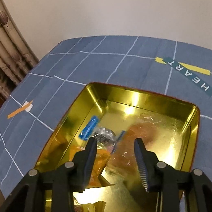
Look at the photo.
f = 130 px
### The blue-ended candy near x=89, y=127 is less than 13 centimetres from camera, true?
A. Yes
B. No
B.

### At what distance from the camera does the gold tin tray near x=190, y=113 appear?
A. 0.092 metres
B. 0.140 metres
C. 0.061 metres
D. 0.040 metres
B.

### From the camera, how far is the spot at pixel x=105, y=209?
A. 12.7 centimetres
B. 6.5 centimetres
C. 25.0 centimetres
A.

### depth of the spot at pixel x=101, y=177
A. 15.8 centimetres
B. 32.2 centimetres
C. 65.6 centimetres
A.

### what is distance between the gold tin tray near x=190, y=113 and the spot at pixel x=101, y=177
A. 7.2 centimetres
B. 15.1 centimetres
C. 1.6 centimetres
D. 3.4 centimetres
B.

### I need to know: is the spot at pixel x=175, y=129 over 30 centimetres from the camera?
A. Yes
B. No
B.

